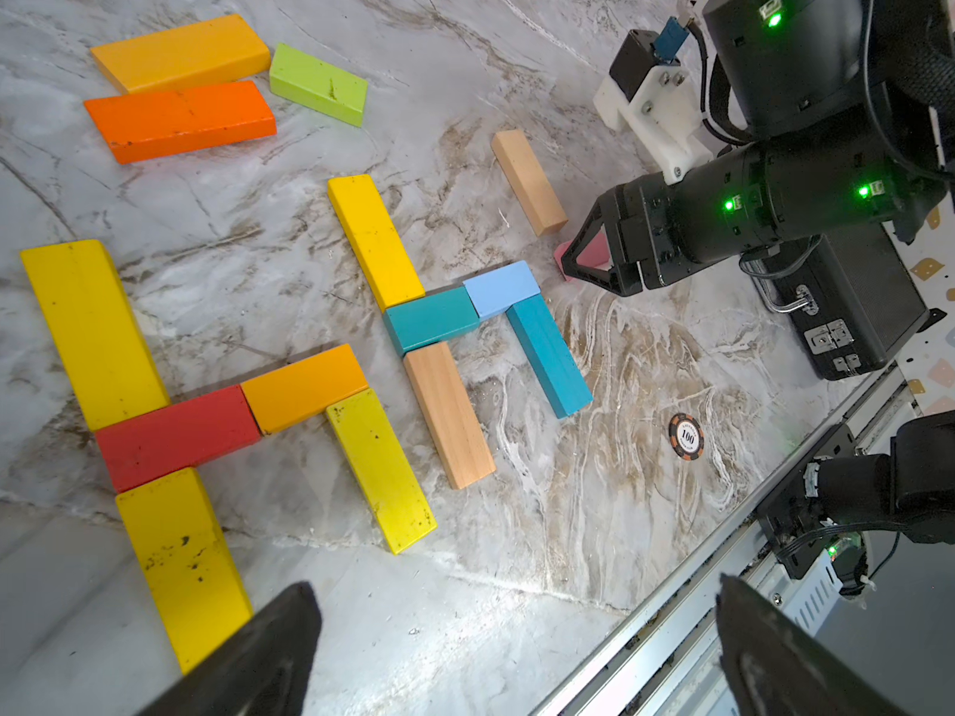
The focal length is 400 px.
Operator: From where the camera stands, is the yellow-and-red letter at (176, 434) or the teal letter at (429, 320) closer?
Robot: Closer: the yellow-and-red letter
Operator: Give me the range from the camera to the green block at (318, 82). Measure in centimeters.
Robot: The green block at (318, 82) sits about 28.5 centimeters away.
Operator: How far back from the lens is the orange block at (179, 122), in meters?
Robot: Somewhere near 0.240 meters.
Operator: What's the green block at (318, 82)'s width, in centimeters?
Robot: Somewhere near 3.4 centimeters.
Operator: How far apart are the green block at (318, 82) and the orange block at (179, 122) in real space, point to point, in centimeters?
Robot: They're about 9.2 centimeters apart.
